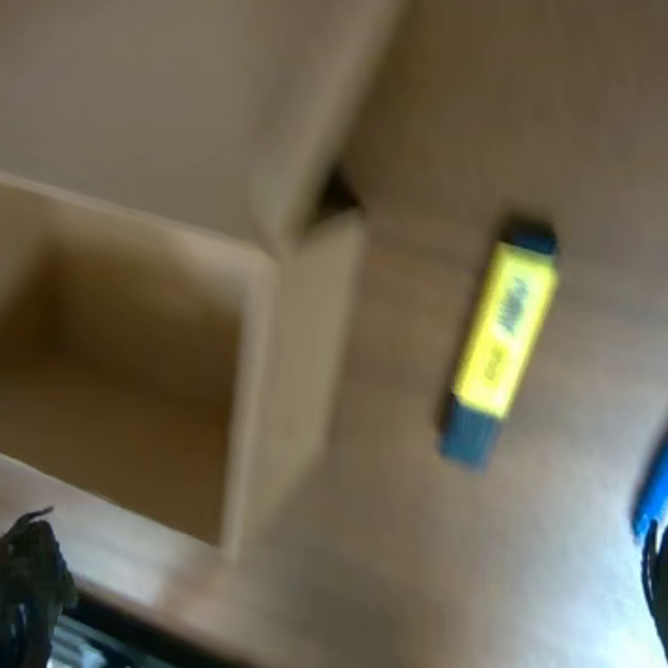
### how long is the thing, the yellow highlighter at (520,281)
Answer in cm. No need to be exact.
12cm

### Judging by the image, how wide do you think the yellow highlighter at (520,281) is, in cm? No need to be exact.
3cm

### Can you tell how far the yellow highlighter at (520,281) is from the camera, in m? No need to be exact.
0.26m

